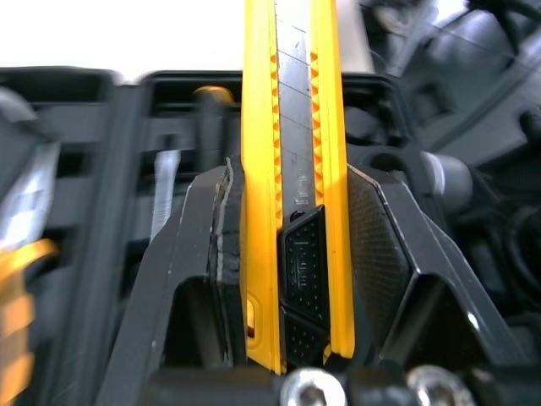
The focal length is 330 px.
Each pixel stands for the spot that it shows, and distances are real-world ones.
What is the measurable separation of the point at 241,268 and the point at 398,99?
0.693ft

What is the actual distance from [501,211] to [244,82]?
32.9 centimetres

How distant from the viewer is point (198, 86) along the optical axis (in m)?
0.228

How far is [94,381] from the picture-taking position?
130 mm

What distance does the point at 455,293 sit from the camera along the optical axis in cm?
5.5

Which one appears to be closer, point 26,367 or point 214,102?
point 26,367

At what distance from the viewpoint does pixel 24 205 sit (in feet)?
0.563

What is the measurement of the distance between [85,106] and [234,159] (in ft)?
0.545

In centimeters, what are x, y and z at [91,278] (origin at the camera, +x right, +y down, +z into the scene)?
(-8.1, 3.5, 15.1)

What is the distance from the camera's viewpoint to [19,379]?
0.437 feet

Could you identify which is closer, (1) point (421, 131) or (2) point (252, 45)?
(2) point (252, 45)

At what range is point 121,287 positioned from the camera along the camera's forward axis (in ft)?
0.510

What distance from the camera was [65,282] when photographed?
0.490 ft

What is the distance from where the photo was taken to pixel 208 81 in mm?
227

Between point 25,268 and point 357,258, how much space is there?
0.513ft

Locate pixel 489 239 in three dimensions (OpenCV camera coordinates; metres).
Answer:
(0.201, 0.035, 0.303)

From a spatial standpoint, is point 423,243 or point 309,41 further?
point 309,41
